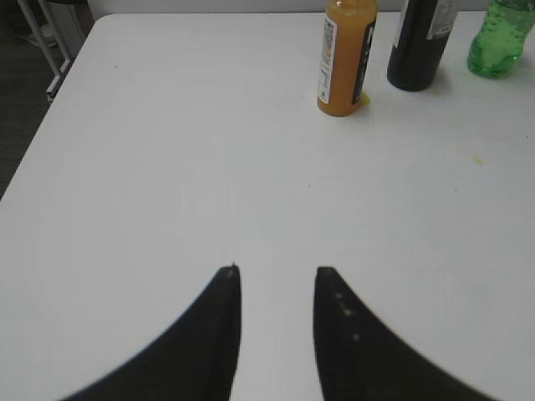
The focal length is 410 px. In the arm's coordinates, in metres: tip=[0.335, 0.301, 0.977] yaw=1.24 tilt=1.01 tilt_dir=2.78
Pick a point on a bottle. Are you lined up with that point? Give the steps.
Bottle: pixel (349, 18)
Where the gripper would land if lowered straight down: below the image
Gap right in the image ≈ 0.072 m
Gap up in the image ≈ 0.305 m
Image right, in the arm's axes = (cos(yaw), sin(yaw)) = (cos(1.24), sin(1.24)) = (0.325, 0.946)
Image up, in the arm's axes = (-sin(yaw), cos(yaw)) = (-0.946, 0.325)
Move = gap right × image right + gap up × image up = 0.072 × (0.325, 0.946) + 0.305 × (-0.946, 0.325) = (-0.265, 0.167) m
Target = tip + move = (0.335, 0.301) + (-0.265, 0.167) = (0.070, 0.468) m
Distance to move = √((-0.265)² + 0.167²) = 0.313 m
Lined up (within 0.02 m)? 0.313 ≥ 0.02, so no
